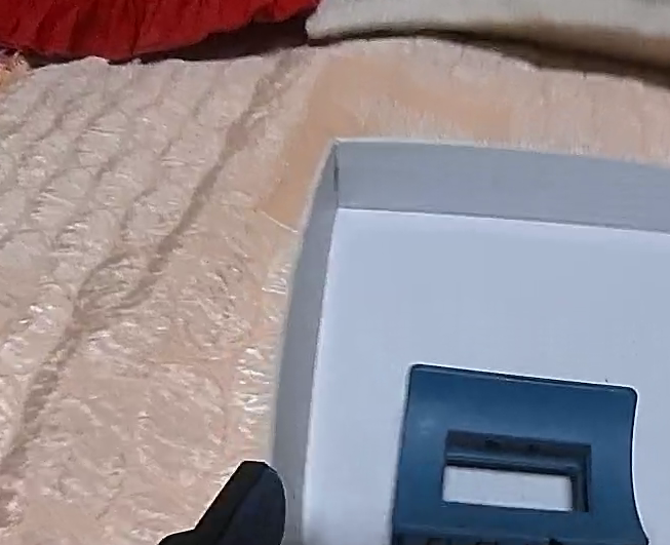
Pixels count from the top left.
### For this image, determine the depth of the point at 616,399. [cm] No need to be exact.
16 centimeters

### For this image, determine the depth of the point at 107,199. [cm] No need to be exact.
28 centimeters

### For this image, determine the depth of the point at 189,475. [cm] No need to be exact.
18 centimeters

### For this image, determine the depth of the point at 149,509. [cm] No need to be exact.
17 centimeters

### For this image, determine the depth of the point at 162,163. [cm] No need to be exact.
30 centimeters

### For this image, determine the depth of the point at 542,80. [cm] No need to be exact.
37 centimeters

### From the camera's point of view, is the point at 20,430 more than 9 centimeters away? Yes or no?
Yes

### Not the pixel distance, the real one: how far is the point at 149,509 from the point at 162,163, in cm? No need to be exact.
18 centimeters

